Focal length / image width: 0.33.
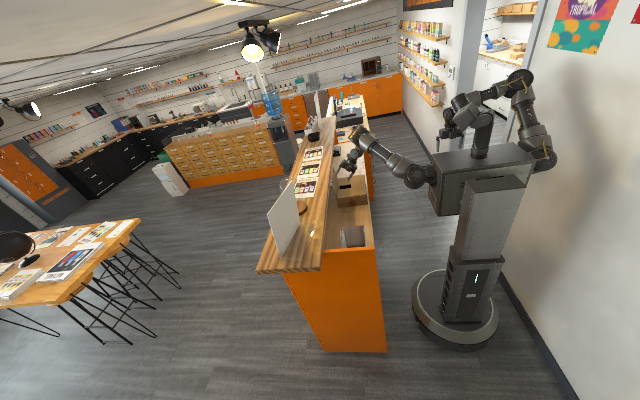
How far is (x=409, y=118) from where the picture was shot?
182.93 inches

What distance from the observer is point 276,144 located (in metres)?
3.798

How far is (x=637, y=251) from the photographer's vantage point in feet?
2.903

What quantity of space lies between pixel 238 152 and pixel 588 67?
3.968 m

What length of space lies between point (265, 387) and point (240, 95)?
6033 mm

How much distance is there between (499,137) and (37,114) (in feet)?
18.282

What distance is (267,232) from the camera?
3.058m

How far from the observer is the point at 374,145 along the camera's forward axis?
1.214 m

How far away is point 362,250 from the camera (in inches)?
39.65

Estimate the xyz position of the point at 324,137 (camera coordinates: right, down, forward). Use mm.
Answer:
(39, -545, 2006)

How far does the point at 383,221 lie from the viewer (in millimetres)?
2741

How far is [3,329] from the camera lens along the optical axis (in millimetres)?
2753

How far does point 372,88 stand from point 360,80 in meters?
0.314

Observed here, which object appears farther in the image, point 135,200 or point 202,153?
point 135,200

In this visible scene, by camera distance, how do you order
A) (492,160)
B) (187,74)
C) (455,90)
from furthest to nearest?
(187,74) > (455,90) > (492,160)

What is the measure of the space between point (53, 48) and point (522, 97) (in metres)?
1.690

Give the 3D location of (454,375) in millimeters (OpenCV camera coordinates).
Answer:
(884, 1154, 1513)

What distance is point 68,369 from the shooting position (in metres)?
2.161

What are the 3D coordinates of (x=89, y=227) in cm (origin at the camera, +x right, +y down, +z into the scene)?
(-197.0, 23.5, 196.6)

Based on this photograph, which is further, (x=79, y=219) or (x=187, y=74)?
(x=187, y=74)

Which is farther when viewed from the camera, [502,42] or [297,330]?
[502,42]

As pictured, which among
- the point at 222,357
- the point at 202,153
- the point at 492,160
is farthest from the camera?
the point at 202,153

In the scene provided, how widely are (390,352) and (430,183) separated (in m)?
1.318
